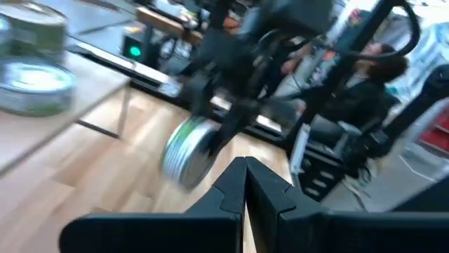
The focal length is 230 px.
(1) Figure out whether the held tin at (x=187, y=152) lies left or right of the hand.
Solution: Left
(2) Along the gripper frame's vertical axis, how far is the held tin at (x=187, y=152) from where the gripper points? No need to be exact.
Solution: 5 cm down
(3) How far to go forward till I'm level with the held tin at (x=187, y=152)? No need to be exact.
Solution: About 12 cm
